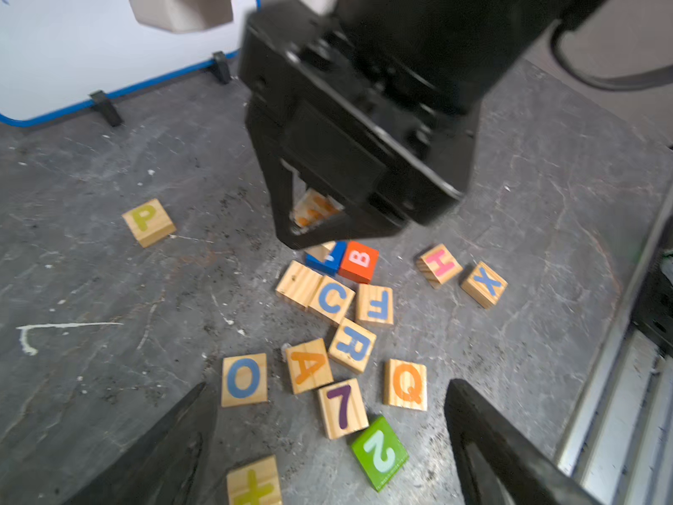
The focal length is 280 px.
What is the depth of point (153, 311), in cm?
22.4
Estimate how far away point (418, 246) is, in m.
0.29
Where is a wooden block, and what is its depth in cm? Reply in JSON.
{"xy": [151, 225], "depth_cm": 24.3}
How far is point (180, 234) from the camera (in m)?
0.26
